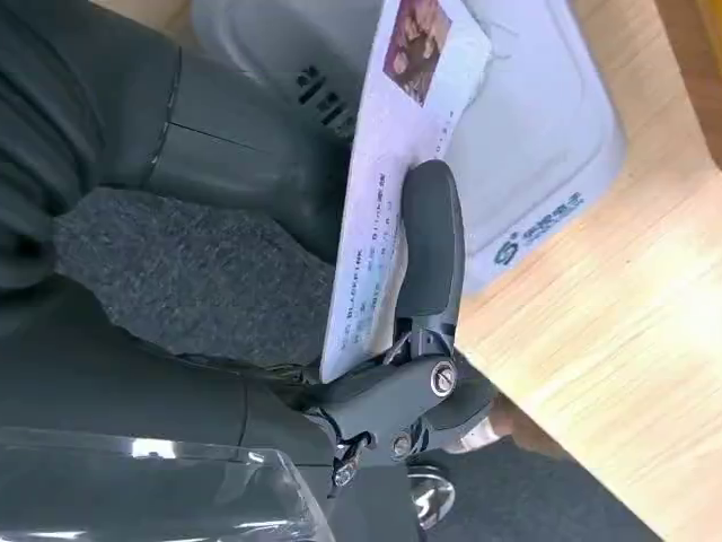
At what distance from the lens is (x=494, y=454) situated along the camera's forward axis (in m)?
1.477

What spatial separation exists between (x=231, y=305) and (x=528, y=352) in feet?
2.864

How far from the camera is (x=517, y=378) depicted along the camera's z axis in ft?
0.780

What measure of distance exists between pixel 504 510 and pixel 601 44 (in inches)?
70.69

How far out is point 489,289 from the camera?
0.206 meters

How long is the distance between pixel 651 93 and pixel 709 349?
0.528ft

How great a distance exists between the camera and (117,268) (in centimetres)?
93.1

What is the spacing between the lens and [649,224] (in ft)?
0.679

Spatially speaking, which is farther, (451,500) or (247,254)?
(451,500)

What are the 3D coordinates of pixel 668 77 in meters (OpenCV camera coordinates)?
(0.115, -0.073, 0.175)

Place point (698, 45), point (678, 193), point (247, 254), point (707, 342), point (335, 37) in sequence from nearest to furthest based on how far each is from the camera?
point (335, 37), point (698, 45), point (678, 193), point (707, 342), point (247, 254)

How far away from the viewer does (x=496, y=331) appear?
0.220 metres

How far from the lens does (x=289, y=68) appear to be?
0.125 metres

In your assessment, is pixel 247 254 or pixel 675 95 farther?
pixel 247 254

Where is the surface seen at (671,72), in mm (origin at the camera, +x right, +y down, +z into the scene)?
(116, -74, 175)

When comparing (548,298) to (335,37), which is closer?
(335,37)

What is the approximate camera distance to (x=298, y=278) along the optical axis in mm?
1036

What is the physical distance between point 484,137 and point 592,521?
2.158 metres

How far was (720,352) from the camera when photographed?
26.2 cm

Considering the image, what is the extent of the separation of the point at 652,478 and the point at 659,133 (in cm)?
24.6

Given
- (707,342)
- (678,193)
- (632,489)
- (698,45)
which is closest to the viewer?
(698,45)

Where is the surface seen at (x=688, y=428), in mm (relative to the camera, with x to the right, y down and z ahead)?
(208, 100, 294)

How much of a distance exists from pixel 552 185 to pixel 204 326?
3.212 feet
